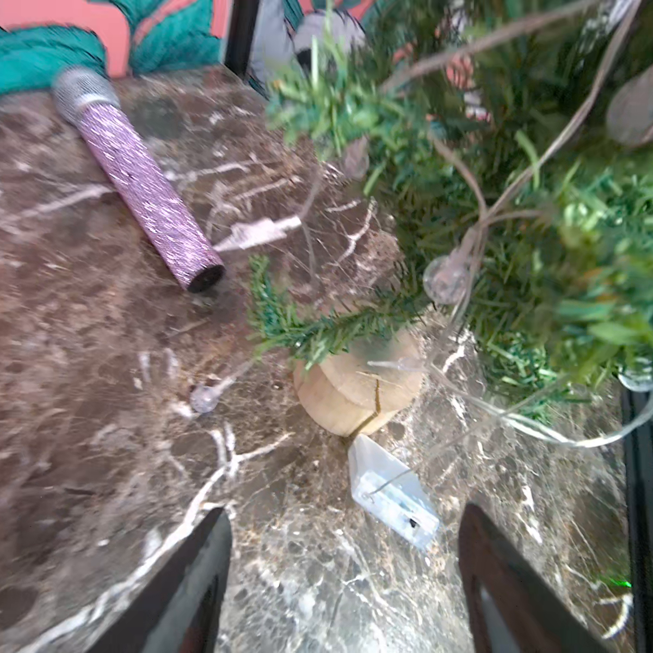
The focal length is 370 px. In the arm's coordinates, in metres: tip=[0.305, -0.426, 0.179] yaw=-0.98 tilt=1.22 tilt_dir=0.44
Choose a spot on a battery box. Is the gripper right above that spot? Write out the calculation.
Battery box: pixel (392, 497)
Going straight down, the gripper lands at: (235, 598)
Offset right in the picture ≈ 0.078 m
Offset up in the picture ≈ 0.046 m
Picture right, in the arm's axes = (cos(yaw), sin(yaw)) = (cos(-0.98), sin(-0.98)) = (0.557, -0.830)
Picture up, in the arm's axes = (-sin(yaw), cos(yaw)) = (0.830, 0.557)
Move = offset right · picture right + offset up · picture up = 0.078 · (0.557, -0.830) + 0.046 · (0.830, 0.557) = (0.082, -0.039) m
Goal = tip + move = (0.305, -0.426) + (0.082, -0.039) = (0.387, -0.465) m
Length of the move = √(0.082² + (-0.039)²) = 0.091 m
Lined up (within 0.02 m)? 0.091 ≥ 0.02, so no
